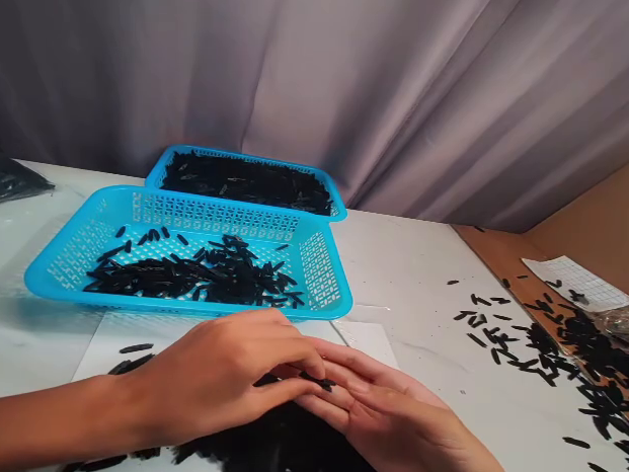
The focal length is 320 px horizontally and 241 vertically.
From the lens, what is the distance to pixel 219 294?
32.8cm

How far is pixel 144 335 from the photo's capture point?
0.873ft

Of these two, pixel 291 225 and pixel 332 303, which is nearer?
pixel 332 303

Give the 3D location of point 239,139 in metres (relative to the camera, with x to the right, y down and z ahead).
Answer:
(-0.125, -0.211, 0.513)

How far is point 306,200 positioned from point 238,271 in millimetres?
177

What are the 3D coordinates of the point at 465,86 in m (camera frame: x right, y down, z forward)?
(0.194, -0.261, 0.453)

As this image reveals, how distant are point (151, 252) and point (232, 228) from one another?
0.358 feet

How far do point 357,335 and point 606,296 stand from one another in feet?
1.546

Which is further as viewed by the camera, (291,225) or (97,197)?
(291,225)

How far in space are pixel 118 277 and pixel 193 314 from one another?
0.095 meters

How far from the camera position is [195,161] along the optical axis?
472 mm

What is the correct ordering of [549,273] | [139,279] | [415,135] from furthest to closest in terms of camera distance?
[549,273] → [415,135] → [139,279]

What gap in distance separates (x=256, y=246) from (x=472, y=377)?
0.315m

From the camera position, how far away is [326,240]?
393 millimetres

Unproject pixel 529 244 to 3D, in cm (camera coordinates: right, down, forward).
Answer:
(41.9, 2.4, 68.6)

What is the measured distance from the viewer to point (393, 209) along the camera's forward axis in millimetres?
631

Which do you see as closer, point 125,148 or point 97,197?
point 97,197

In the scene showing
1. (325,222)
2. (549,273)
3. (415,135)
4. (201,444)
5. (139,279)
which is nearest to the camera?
(201,444)

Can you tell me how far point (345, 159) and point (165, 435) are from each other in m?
0.508

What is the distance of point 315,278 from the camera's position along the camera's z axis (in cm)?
37.0

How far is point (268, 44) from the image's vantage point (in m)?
0.399

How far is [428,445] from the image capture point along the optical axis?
0.184m

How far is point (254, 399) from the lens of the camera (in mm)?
181
